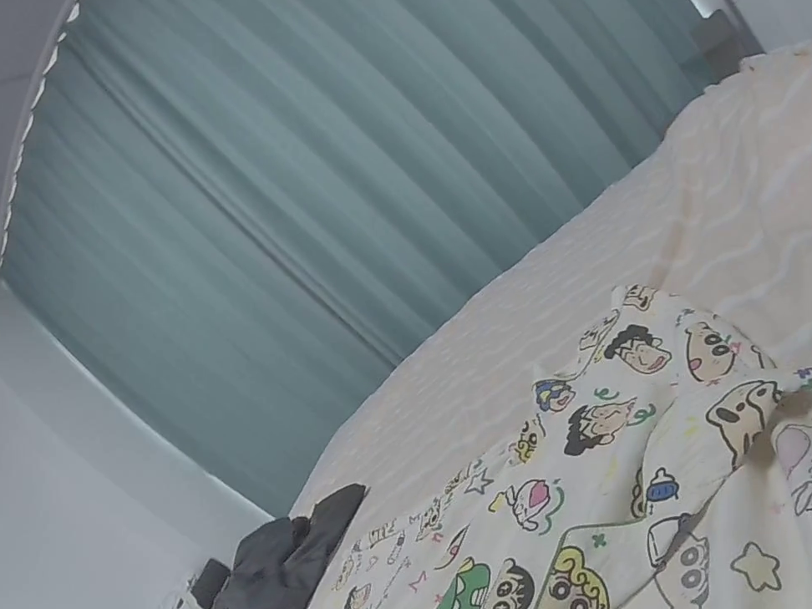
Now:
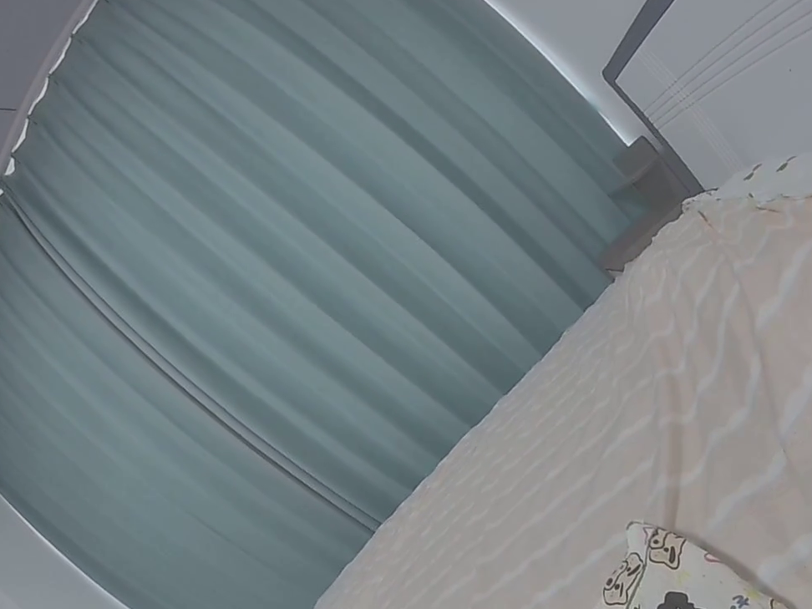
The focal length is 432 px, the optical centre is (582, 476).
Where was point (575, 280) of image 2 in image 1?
[628, 139]
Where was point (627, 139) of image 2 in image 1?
[704, 11]
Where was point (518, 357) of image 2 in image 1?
[558, 205]
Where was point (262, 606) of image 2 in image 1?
[286, 436]
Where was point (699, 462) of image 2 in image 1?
[691, 247]
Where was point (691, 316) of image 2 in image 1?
[715, 140]
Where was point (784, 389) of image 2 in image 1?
[770, 172]
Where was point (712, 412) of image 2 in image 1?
[713, 211]
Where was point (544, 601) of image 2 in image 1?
[531, 367]
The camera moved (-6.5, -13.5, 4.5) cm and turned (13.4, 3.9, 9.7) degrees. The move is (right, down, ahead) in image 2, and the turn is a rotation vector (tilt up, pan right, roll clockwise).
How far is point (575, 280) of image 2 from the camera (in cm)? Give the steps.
Same point in image 1: (628, 139)
Lens distortion: too large to triangulate
Depth ≈ 146.4 cm
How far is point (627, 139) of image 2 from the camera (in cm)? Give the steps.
Same point in image 1: (704, 11)
Lens distortion: too large to triangulate
Depth ≈ 117.2 cm
